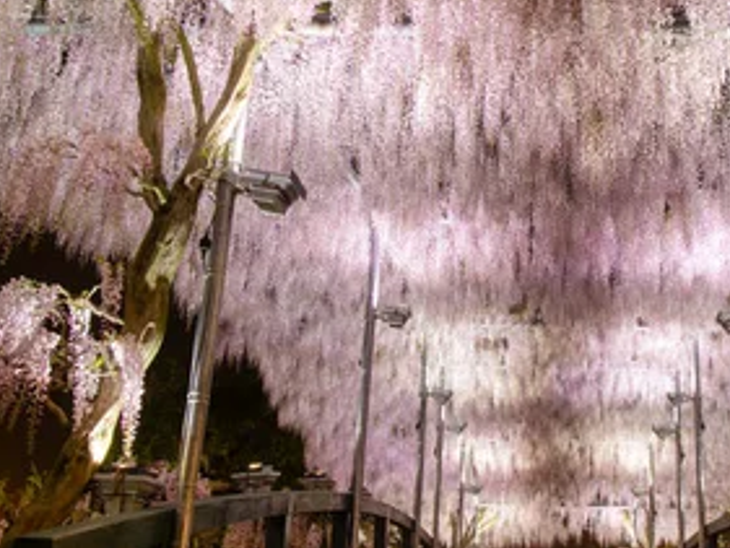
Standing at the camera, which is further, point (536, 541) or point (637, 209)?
point (536, 541)

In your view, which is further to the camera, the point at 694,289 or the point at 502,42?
the point at 694,289

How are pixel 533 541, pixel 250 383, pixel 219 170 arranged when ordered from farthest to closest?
pixel 533 541
pixel 250 383
pixel 219 170

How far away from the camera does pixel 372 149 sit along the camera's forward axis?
363 inches

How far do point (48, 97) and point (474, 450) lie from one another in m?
12.6

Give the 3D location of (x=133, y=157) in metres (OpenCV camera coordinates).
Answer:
(-1.80, -0.94, 7.73)

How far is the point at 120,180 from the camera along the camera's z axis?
28.8 ft

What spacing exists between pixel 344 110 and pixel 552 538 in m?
17.4

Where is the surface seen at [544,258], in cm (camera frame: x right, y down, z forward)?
(231, -20, 1170)

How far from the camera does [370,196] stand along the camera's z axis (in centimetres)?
1027

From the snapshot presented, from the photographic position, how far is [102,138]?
797cm

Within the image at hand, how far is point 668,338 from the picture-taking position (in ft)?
44.3

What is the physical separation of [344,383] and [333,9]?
9587 mm

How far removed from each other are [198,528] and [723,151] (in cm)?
703

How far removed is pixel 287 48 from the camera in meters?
7.46

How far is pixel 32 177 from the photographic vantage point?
27.5 ft

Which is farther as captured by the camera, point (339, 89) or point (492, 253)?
point (492, 253)

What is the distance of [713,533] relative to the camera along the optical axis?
24.5ft

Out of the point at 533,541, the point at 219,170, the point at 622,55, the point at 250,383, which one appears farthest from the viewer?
the point at 533,541

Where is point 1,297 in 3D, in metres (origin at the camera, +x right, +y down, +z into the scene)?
(-2.24, 0.13, 6.27)

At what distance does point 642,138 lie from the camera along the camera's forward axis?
8.64m

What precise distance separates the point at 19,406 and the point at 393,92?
3.76 metres

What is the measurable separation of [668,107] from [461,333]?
6656 millimetres
